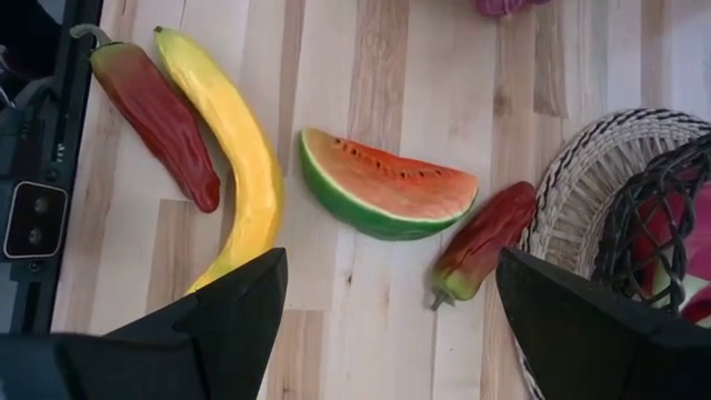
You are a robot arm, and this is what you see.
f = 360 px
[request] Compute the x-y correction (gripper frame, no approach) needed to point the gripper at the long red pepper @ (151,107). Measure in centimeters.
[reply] left by 14.8 / up by 3.1
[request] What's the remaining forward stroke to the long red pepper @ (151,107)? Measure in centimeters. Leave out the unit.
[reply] 14.8
